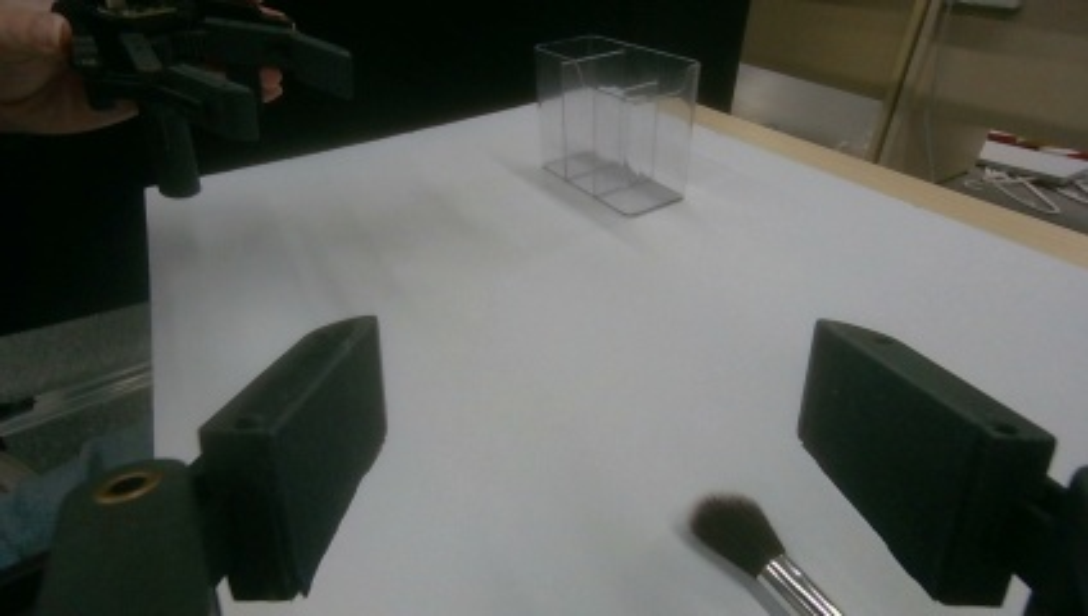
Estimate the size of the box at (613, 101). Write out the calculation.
True size ≈ 12.5 cm
Edge pixels: (602, 198), (620, 42)
Size in the image = √((620 - 602)² + (198 - 42)²) = 157 px
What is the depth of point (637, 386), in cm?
28.1
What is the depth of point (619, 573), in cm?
20.6
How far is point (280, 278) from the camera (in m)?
0.37
